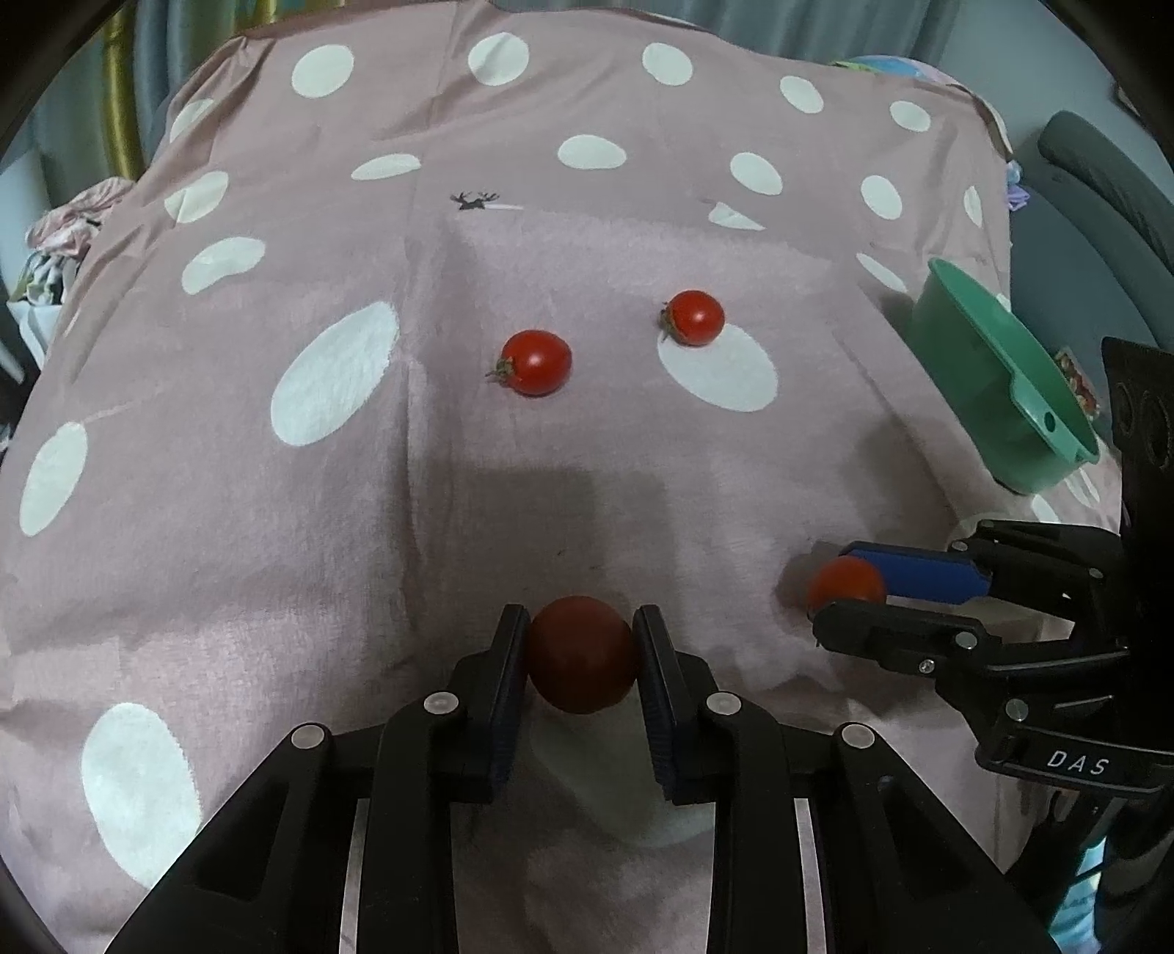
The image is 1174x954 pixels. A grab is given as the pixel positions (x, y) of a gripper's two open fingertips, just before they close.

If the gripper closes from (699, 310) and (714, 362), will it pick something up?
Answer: Yes

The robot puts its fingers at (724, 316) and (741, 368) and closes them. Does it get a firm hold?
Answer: No

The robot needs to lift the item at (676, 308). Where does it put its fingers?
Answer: [[649, 299], [738, 354]]

